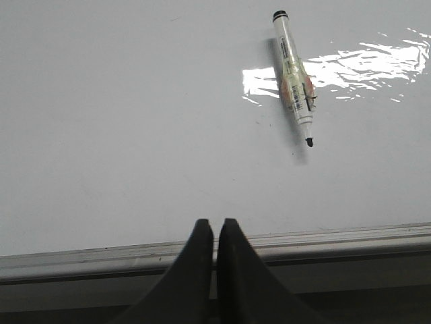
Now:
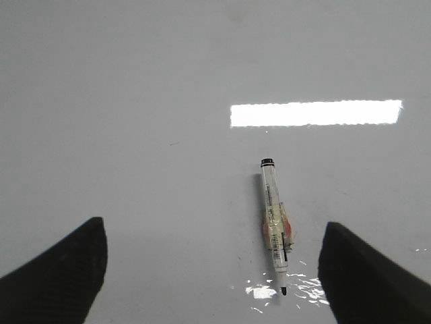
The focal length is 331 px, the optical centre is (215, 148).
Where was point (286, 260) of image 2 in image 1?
[310, 111]
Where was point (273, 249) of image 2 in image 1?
[293, 101]
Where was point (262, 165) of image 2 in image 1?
[274, 18]
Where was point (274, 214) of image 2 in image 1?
[292, 65]
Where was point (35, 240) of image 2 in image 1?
[38, 126]
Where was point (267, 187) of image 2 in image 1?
[282, 40]
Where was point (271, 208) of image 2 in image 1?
[288, 59]
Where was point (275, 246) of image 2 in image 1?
[295, 97]
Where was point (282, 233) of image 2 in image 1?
[303, 83]
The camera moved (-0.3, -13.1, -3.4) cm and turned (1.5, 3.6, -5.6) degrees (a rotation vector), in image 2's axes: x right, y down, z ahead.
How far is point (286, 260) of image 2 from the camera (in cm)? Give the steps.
Match in image 1: (310, 111)
Lens distortion: small
Corrected for the turn = (310, 111) rotated by (-1.5, -3.6, 5.6) degrees = (290, 129)
Parallax in y = 129 - 260 = -131 px
Pixels from centre = 129 - 148 = -19 px
Depth = (focal length × move down - pixels from centre × move ahead) / parallax = (331 × (-13.1) - (-19) × (-3.4)) / (-131) = (-4336.1 - 64.6) / (-131) = -4400.7 / (-131) = 33.6 cm
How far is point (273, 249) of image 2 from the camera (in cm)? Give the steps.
Match in image 1: (293, 101)
Lens distortion: small
Corrected for the turn = (293, 101) rotated by (-1.5, -3.6, 5.6) degrees = (275, 117)
Parallax in y = 117 - 249 = -132 px
Pixels from centre = 117 - 148 = -31 px
Depth = (focal length × move down - pixels from centre × move ahead) / parallax = (331 × (-13.1) - (-31) × (-3.4)) / (-132) = (-4336.1 - 105.4) / (-132) = -4441.5 / (-132) = 33.6 cm
